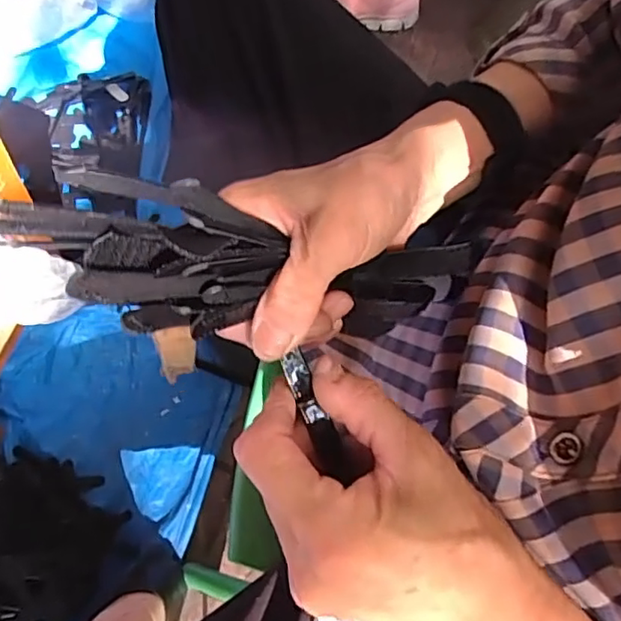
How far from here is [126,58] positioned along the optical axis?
87.2cm

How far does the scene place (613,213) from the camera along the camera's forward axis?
0.778 feet

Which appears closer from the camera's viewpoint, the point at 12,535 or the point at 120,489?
the point at 12,535

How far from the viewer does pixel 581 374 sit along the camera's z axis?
0.827 ft

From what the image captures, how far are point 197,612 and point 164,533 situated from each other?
86 millimetres

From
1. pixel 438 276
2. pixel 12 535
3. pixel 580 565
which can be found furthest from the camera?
pixel 12 535

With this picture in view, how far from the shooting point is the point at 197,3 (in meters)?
0.454

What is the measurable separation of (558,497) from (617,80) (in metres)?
0.207

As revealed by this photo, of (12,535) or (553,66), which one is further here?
(12,535)

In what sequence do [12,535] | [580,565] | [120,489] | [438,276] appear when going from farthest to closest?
[120,489] → [12,535] → [438,276] → [580,565]

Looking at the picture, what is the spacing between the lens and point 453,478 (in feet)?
0.778

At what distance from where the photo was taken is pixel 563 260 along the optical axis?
0.817ft

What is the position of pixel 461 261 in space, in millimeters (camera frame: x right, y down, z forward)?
(67, -25, 286)

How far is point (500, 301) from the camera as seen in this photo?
0.273 meters

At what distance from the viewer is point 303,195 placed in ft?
0.808

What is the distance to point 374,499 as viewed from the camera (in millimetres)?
221

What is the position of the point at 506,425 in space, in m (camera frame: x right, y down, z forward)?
(0.075, 0.044, 0.259)

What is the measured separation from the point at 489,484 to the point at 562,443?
3.3cm

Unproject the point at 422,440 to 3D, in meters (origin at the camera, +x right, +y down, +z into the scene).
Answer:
(0.039, 0.047, 0.240)

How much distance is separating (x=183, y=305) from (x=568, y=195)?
0.574 feet

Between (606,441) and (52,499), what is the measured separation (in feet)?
1.960

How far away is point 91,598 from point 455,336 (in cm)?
51.9
